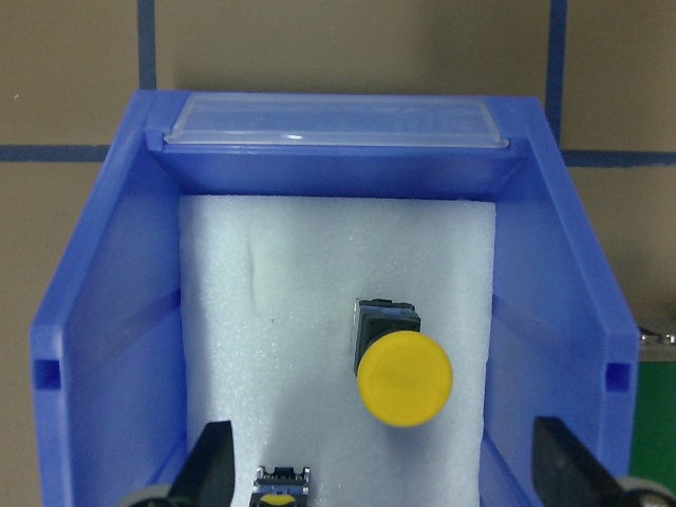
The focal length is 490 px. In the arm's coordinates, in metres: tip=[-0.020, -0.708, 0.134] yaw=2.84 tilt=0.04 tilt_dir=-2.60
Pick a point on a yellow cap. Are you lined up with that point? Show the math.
Yellow cap: pixel (405, 374)
Where the gripper would land: (370, 392)
Gap right in the image ≈ 0.014 m
Gap up in the image ≈ 0.008 m
Image right, in the arm's axes = (cos(yaw), sin(yaw)) = (cos(2.84), sin(2.84)) = (-0.955, 0.297)
Image up, in the arm's axes = (-sin(yaw), cos(yaw)) = (-0.297, -0.955)
Move = gap right · image right + gap up · image up = 0.014 · (-0.955, 0.297) + 0.008 · (-0.297, -0.955) = (-0.016, -0.003) m
Target = tip + move = (-0.020, -0.708) + (-0.016, -0.003) = (-0.036, -0.711) m
Length of the move = √((-0.016)² + (-0.003)²) = 0.016 m
Lined up (within 0.02 m)? 0.016 < 0.02, so yes
